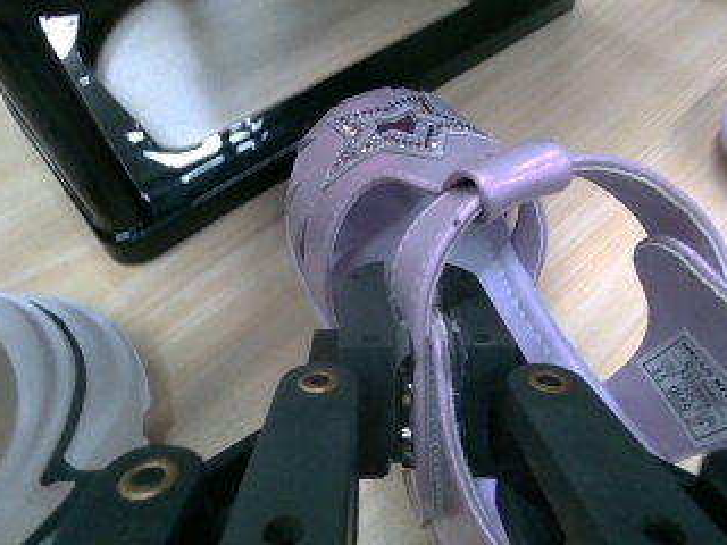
Could you estimate how far pixel [328, 344] is from the camera?
8.5 centimeters
which one closer to camera, pixel [173, 116] or pixel [28, 116]?
pixel [28, 116]
Does pixel [39, 98] appear deeper in the image than pixel [421, 73]?
nope
How far is pixel [328, 344] away from pixel [173, 116]?
18.1 centimeters
So how far away from us is pixel [541, 453] in this picture?
6.1 centimeters
